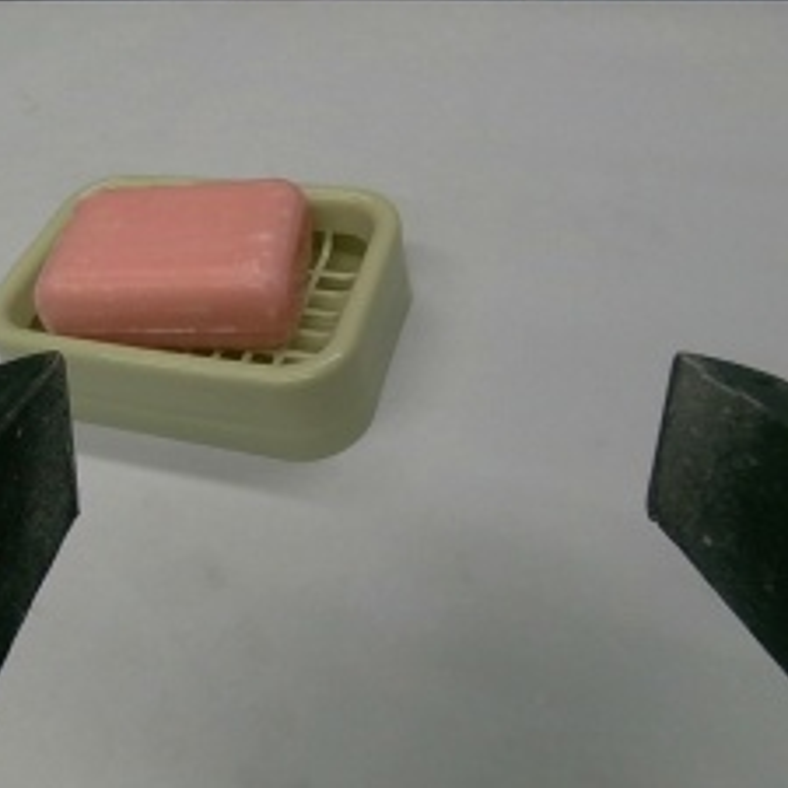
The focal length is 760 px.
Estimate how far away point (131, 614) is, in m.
0.197
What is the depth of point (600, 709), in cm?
16.4
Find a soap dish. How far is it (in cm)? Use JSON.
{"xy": [281, 404], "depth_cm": 20.4}
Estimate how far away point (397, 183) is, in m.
0.297
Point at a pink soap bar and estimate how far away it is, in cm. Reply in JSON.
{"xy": [173, 267], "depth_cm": 21.5}
